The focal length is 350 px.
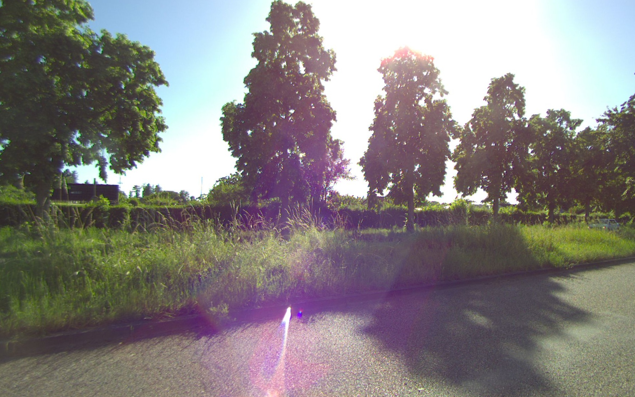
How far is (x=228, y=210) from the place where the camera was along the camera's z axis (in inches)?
969

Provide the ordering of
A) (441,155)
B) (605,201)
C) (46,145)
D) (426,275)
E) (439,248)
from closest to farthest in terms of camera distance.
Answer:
(426,275), (439,248), (46,145), (441,155), (605,201)

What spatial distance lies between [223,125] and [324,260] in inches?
720

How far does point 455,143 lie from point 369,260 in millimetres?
35329

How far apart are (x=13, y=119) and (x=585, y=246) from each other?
21.0m

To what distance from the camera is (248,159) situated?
24111mm

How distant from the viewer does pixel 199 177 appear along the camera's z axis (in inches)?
1200

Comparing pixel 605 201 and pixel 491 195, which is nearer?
pixel 491 195

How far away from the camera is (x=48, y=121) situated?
1492cm

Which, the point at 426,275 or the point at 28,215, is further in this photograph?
the point at 28,215

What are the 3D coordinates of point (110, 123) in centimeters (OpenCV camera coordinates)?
(-1074, -373, 1846)

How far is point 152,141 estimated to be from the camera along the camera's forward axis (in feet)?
63.3

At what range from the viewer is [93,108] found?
16.8m

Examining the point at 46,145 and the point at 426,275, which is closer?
the point at 426,275

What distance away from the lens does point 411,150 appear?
26402 millimetres

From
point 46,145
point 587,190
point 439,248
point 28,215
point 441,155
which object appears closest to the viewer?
point 439,248

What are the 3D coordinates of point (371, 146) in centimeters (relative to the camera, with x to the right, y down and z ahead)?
(447, -412, 2874)

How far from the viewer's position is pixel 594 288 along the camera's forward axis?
6.66 meters

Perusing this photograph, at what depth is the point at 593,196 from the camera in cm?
5095

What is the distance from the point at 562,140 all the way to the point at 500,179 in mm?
12703

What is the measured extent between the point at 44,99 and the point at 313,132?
1317 cm

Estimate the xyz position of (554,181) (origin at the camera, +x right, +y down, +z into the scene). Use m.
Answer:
(28.82, -2.03, 41.35)

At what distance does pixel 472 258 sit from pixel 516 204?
42405 mm
